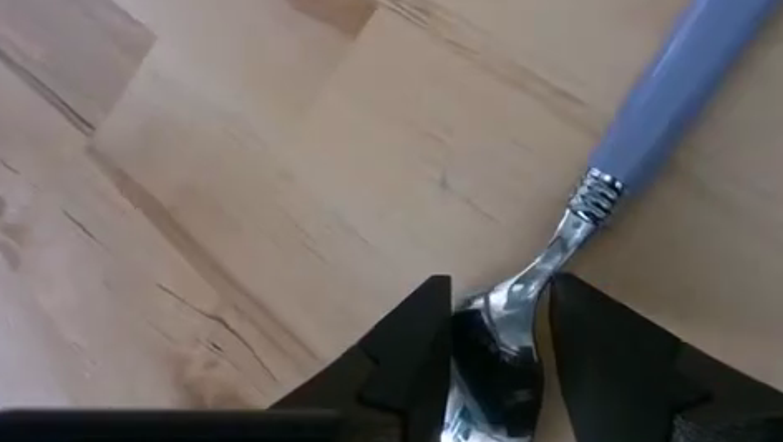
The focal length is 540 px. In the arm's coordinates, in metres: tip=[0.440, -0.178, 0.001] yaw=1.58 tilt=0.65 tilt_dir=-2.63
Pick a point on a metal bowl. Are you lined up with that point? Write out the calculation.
Metal bowl: at (485, 386)
Going straight down, the gripper lands at: (507, 301)
Offset right in the picture ≈ -0.003 m
Offset up in the picture ≈ -0.016 m
Picture right, in the arm's axes = (cos(yaw), sin(yaw)) = (cos(1.58), sin(1.58)) = (-0.009, 1.000)
Picture up, in the arm's axes = (-sin(yaw), cos(yaw)) = (-1.000, -0.009)
Move = offset right * picture right + offset up * picture up = -0.003 * (-0.009, 1.000) + (-0.016) * (-1.000, -0.009) = (0.016, -0.003) m
New position = tip + move = (0.440, -0.178) + (0.016, -0.003) = (0.456, -0.181) m
Length of the move = sqrt(0.016^2 + (-0.003)^2) = 0.016 m
Lined up (within 0.02 m)? 0.016 < 0.02, so yes
